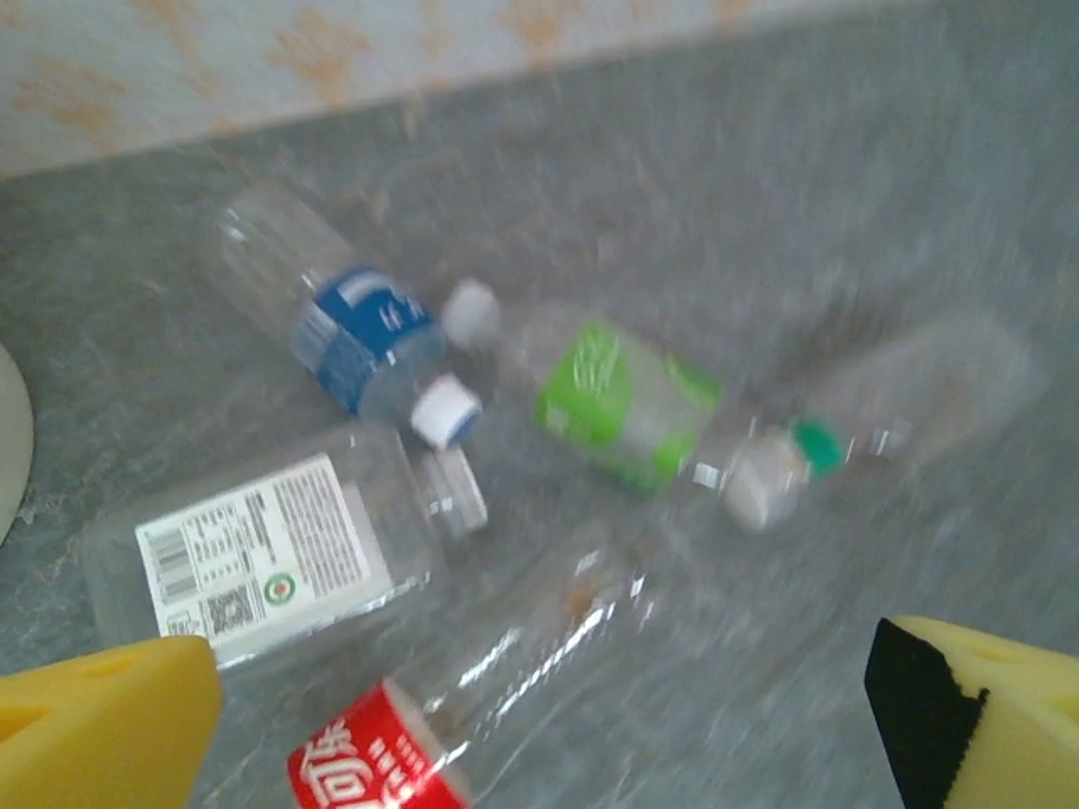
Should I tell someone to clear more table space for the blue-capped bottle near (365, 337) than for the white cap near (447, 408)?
yes
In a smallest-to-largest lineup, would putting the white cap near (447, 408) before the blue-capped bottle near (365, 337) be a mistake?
no
